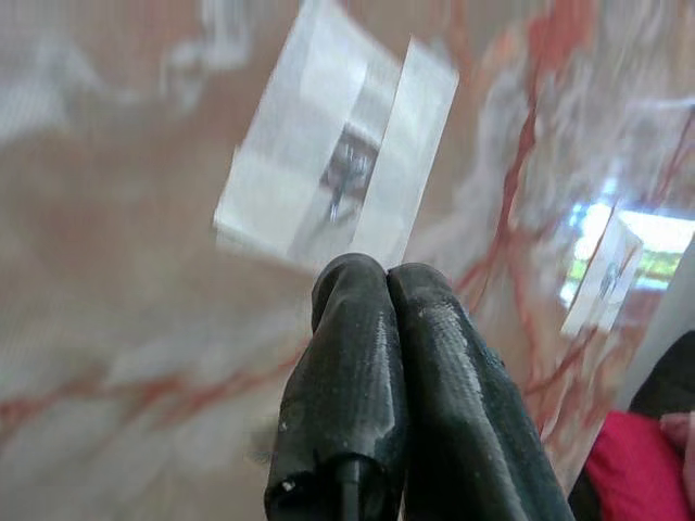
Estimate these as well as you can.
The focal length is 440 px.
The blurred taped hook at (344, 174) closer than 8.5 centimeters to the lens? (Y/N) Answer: N.
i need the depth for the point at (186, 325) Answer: 15.0 centimeters or so.
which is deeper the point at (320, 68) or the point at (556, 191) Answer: The point at (556, 191) sits farther back.
